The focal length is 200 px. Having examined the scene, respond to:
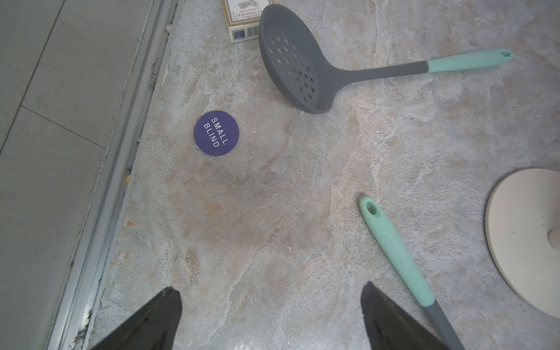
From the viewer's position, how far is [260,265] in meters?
0.18

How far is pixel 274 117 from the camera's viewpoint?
0.709 ft

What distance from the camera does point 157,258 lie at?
182 mm

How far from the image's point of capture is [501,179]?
212 millimetres

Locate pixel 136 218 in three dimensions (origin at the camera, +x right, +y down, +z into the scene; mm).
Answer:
(-131, 32, 189)

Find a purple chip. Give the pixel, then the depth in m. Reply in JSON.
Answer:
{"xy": [215, 133], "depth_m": 0.206}

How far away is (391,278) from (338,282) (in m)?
0.05

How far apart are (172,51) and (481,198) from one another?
1.230 ft

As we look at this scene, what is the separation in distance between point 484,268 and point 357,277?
5.07 inches

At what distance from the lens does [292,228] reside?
0.19 metres

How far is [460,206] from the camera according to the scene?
0.20 m

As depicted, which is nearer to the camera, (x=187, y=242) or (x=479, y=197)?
(x=187, y=242)

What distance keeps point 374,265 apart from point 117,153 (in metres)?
0.32

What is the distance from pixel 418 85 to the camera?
0.761ft

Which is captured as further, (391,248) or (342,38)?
(342,38)

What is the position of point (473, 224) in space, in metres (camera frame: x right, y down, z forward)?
(0.207, 0.039, 0.201)

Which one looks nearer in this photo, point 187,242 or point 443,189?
point 187,242

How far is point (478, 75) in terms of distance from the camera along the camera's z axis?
0.781 feet
